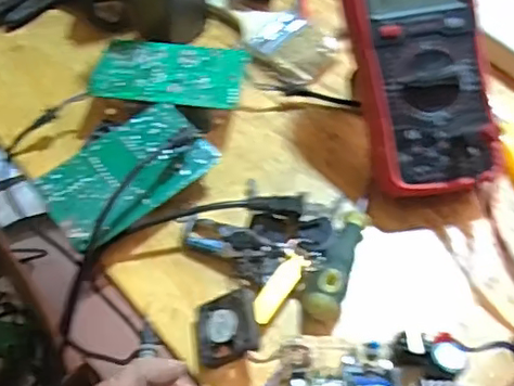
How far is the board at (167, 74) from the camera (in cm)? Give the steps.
Endpoints: (93, 67), (243, 80)
True span: about 12.6 cm
Apparent span = sqrt((243 - 93)^2 + (80 - 67)^2) = 151 px
Focal length: about 650 px
Distance from the camera = focal length * true span / apparent span = 650 * 12.6 / 151 = 54.2 cm
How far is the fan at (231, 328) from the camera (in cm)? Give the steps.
Endpoints: (227, 292), (227, 363)
True span: about 4.4 cm
Apparent span = 363 - 292 = 71 px
Distance from the camera = focal length * true span / apparent span = 650 * 4.4 / 71 = 40.3 cm
